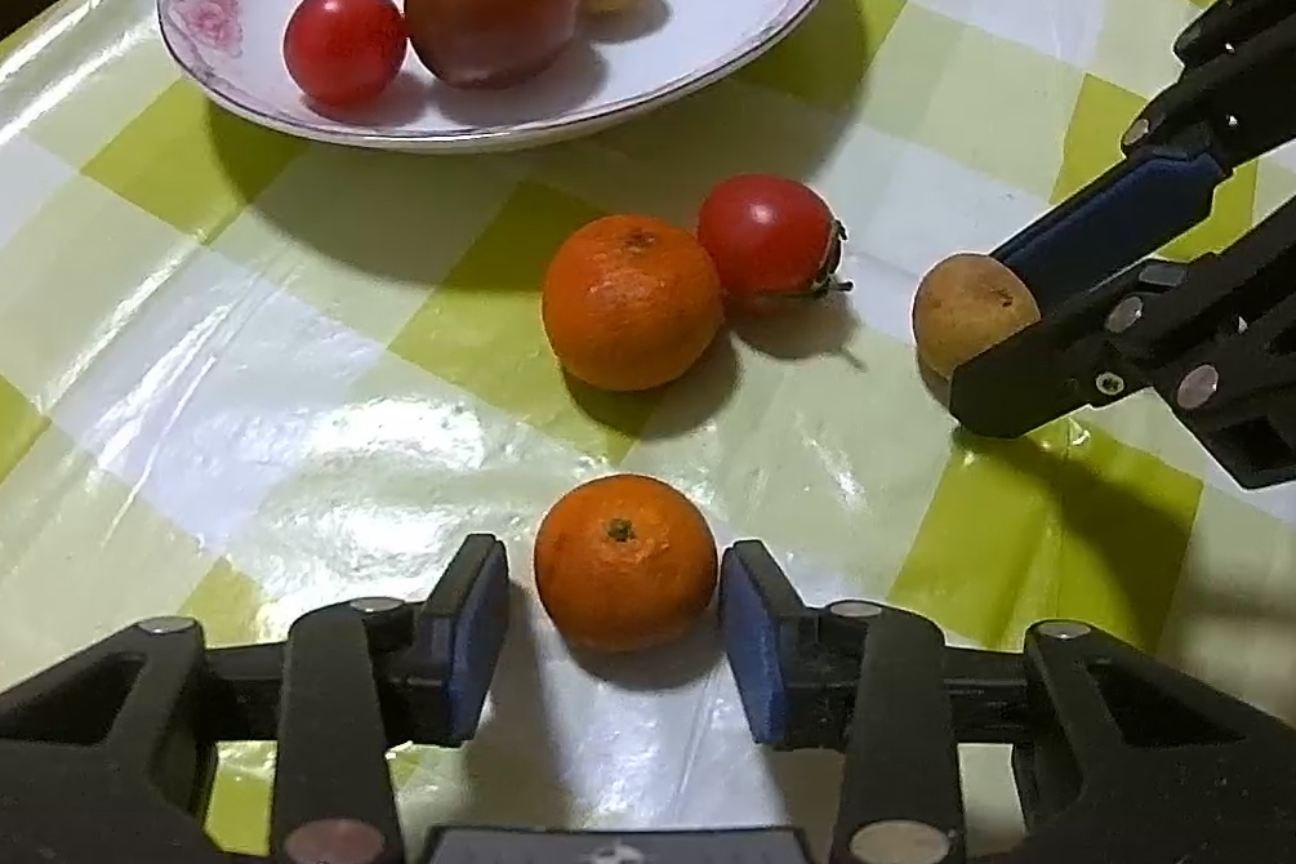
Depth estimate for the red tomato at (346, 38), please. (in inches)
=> 8
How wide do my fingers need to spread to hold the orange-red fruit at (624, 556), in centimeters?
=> 3
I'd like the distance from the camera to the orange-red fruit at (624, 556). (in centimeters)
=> 14
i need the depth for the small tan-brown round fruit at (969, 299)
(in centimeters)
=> 17
